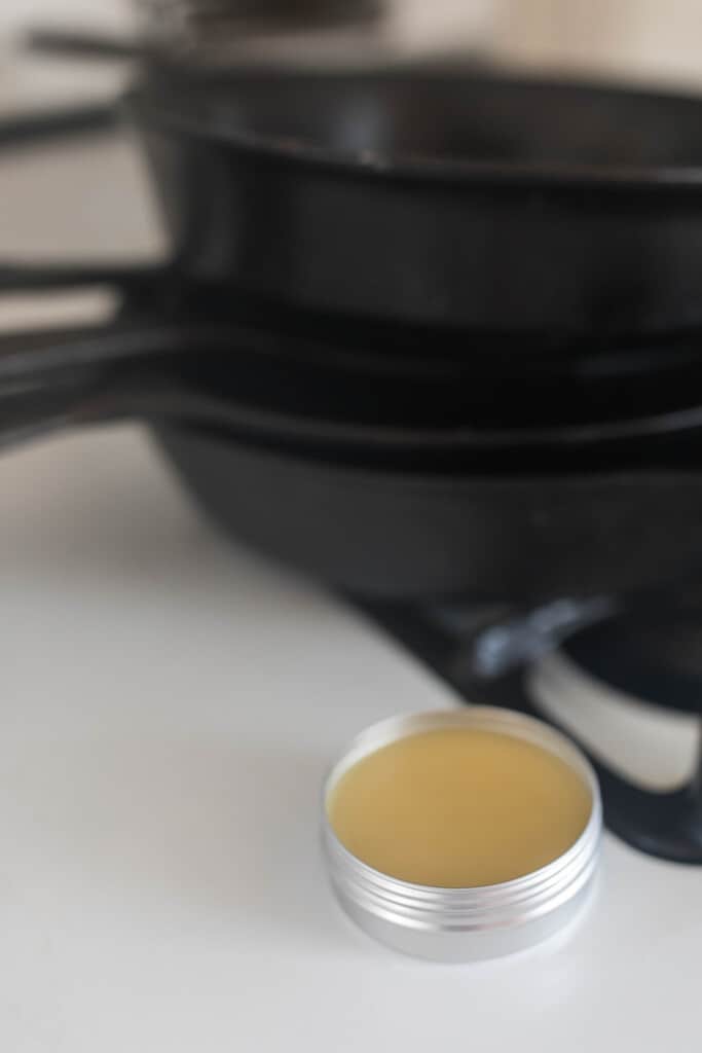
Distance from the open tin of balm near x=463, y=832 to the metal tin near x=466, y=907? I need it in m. It comes to 0.027 meters.
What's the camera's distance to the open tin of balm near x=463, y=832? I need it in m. I'd say 0.427 meters.
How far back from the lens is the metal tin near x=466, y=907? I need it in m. Somewhere near 0.404 meters.
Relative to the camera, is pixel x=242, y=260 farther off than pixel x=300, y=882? yes
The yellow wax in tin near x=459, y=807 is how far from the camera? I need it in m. 0.433 meters or so.
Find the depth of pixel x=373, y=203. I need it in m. Depth: 0.464 meters.
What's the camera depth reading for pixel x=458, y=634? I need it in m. 0.521 meters from the camera.
